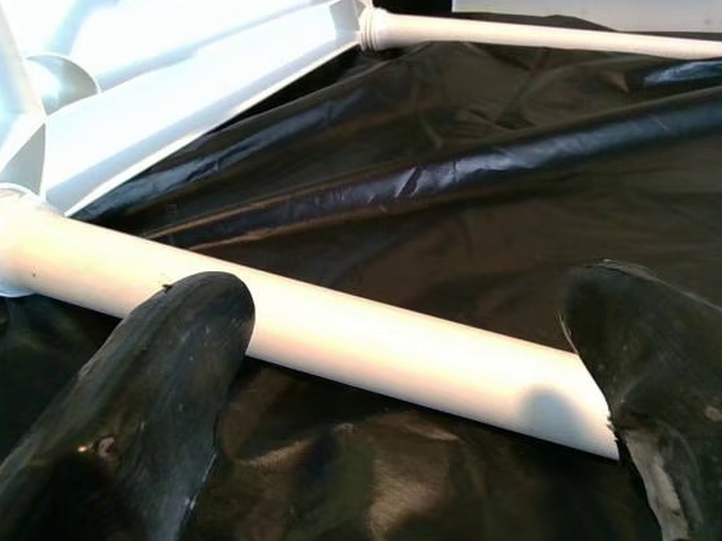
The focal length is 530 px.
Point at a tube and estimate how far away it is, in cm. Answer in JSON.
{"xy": [12, 245], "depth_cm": 21.4}
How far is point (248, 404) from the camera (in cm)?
18.1
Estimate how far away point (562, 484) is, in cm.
15.5
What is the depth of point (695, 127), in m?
0.348
